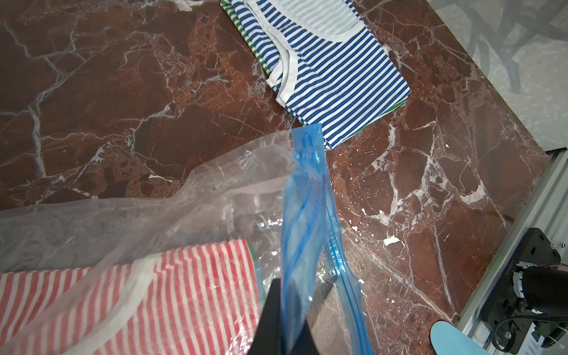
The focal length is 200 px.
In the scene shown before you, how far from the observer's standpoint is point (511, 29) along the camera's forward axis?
393 millimetres

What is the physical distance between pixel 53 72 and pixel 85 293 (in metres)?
0.245

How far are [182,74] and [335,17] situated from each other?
0.256 metres

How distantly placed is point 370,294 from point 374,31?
1.380ft

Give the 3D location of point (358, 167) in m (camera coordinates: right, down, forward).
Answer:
(0.119, -0.013, 0.311)

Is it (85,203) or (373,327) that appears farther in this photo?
(373,327)

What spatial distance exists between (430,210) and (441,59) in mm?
291

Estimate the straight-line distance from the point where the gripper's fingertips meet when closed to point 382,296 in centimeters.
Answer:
25.9

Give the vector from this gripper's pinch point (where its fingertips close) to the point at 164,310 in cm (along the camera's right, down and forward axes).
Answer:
(-11.7, 7.4, 10.2)

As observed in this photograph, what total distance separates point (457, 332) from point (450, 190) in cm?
20.1

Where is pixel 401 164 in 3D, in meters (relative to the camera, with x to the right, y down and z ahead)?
(0.197, -0.018, 0.329)

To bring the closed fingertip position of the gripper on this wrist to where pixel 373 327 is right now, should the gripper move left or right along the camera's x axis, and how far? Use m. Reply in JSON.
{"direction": "right", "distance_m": 0.124}

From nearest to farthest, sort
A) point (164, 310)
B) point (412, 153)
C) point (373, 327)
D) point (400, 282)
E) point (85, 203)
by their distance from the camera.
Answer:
1. point (164, 310)
2. point (85, 203)
3. point (373, 327)
4. point (400, 282)
5. point (412, 153)

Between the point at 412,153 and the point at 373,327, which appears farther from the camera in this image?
the point at 412,153

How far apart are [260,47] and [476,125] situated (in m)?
0.426

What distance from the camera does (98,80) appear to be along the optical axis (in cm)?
25.0

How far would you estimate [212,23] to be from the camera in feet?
0.979

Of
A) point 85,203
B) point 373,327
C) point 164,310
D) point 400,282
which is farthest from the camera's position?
point 400,282

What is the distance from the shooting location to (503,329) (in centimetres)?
30.2

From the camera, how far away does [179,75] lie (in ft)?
0.898

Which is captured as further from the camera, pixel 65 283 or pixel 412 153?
pixel 412 153

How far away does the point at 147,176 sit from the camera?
0.244 m

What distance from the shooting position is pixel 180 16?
0.289 meters

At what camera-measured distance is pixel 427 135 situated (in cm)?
35.2

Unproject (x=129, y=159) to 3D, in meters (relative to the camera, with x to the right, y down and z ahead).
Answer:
(-0.187, -0.019, 0.243)

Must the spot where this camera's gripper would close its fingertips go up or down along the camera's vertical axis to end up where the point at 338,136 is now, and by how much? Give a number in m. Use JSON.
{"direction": "up", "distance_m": 0.104}

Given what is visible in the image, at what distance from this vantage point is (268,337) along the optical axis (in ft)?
0.207
